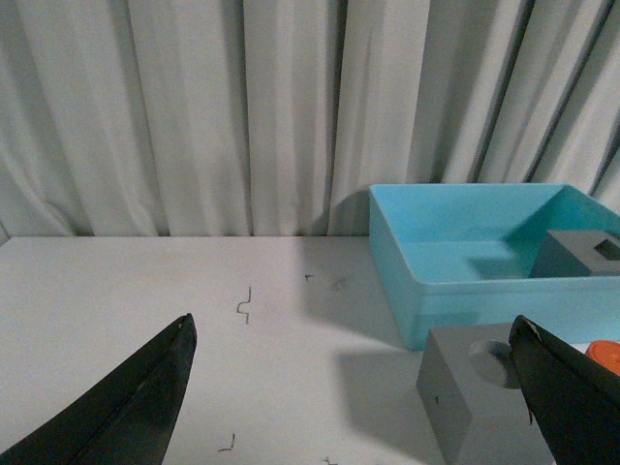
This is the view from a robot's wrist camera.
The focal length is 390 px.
the round-recess cube at 480,397 depth value: 284 mm
range the round-recess cube at 480,397 to the point at 264,170: 396 mm
Distance (the point at 397,59, the point at 597,133): 322 mm
depth reading for the point at 153,167: 565 mm
camera-nearest of the point at 445,262 and the point at 177,388: the point at 177,388
